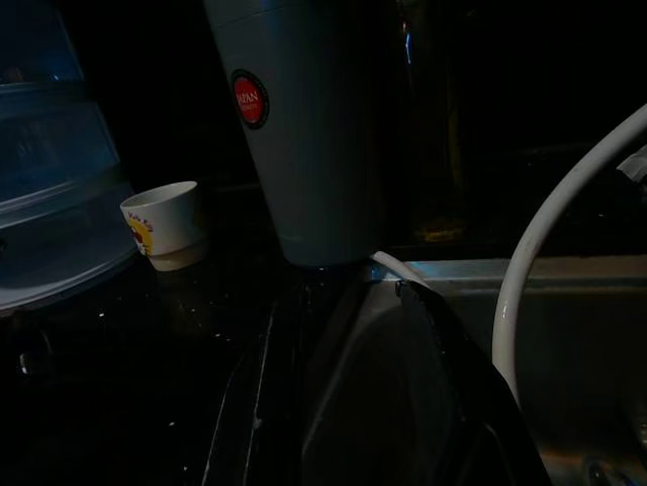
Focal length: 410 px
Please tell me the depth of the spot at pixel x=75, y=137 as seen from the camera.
Around 47.8 cm
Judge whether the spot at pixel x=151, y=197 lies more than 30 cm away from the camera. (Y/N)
Y
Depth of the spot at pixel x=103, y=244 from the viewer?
Around 49.2 cm
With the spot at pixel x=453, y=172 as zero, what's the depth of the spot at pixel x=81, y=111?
Around 10.8 cm
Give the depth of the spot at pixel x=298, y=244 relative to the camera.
Around 39.4 cm
